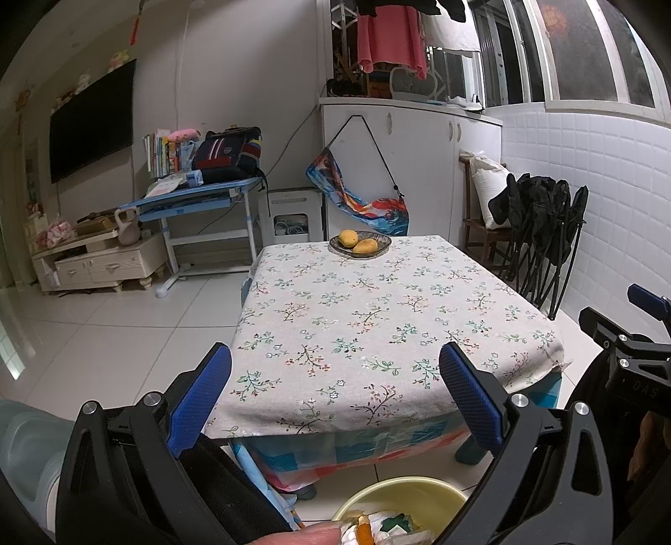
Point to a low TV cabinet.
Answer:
[101,264]

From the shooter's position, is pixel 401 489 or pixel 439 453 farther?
pixel 439 453

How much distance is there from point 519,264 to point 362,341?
55.33 inches

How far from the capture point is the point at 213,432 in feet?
0.710

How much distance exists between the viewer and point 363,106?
1.191 meters

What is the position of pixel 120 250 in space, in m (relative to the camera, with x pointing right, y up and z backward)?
(-1.343, 0.139, -1.213)

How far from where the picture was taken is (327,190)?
4.362 ft

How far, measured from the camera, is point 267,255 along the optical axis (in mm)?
608

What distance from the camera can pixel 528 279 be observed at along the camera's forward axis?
1015 millimetres

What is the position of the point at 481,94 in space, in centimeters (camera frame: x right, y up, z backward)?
(114.3, 137.0, -139.9)

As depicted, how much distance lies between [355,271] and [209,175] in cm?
94.6

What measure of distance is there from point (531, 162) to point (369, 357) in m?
1.551

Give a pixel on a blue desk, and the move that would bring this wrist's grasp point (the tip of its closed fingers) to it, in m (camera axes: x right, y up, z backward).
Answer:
(193, 201), offset (-0.696, 0.385, -0.991)

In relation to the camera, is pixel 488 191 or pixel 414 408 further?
pixel 488 191

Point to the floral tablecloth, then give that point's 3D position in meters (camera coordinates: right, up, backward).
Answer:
(378, 310), at (0.070, -0.061, -0.398)

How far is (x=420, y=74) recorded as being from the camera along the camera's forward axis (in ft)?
3.691

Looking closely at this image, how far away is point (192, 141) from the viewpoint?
129.9 cm

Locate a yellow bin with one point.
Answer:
[403,501]

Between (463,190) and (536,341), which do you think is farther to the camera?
(463,190)

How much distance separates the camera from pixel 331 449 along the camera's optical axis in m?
0.278

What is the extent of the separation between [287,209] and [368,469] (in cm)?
127.5
